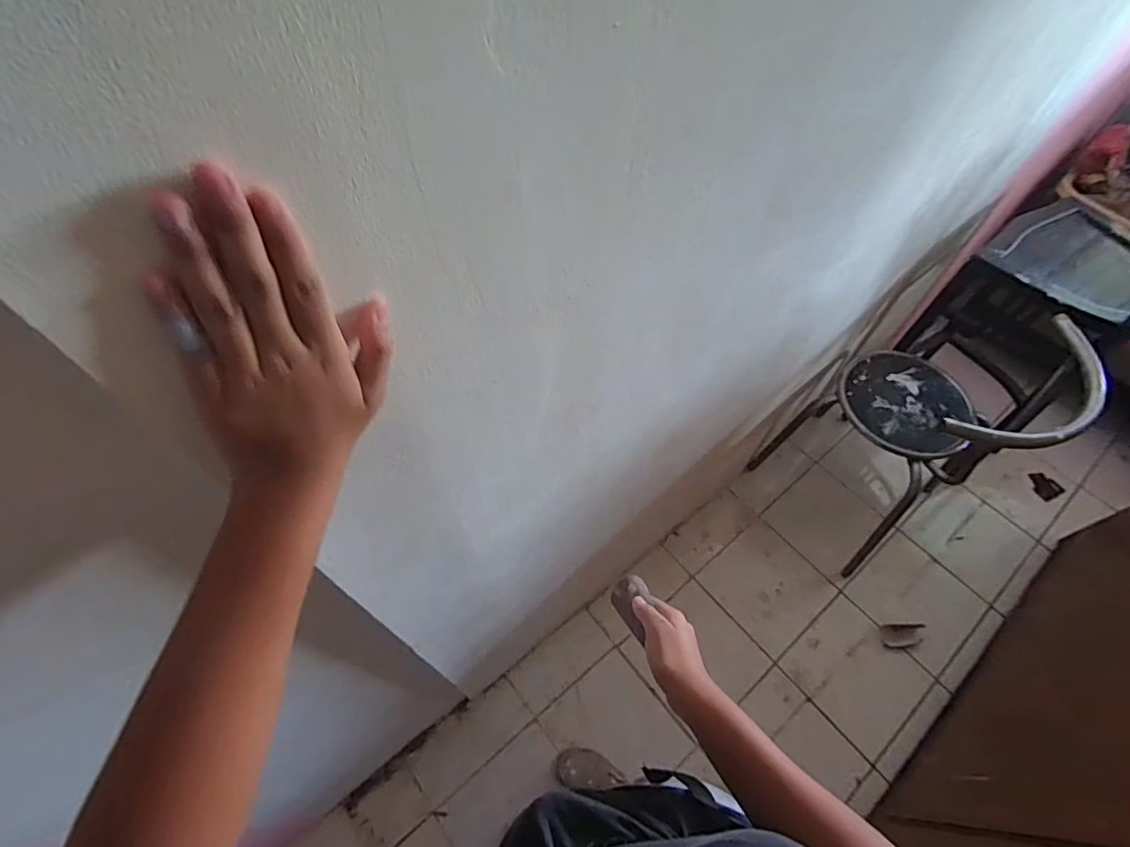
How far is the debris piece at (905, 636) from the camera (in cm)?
152.5
